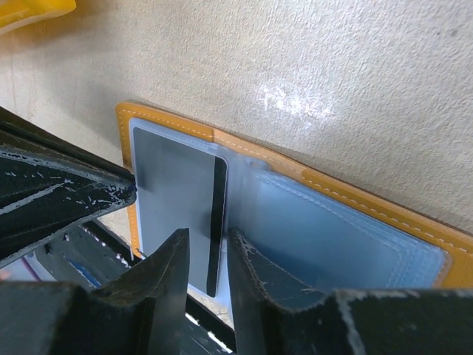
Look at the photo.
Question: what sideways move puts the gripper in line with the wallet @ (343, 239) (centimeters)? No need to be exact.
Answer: 5cm to the right

